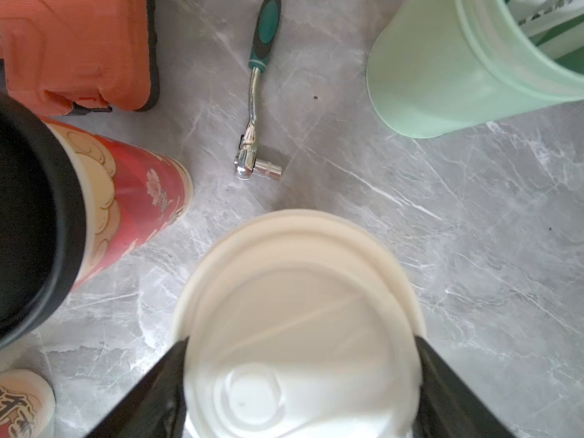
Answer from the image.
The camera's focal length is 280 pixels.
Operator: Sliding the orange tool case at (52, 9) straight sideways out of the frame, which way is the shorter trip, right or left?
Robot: Left
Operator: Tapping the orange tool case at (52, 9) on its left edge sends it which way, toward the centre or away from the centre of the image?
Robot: Toward the centre
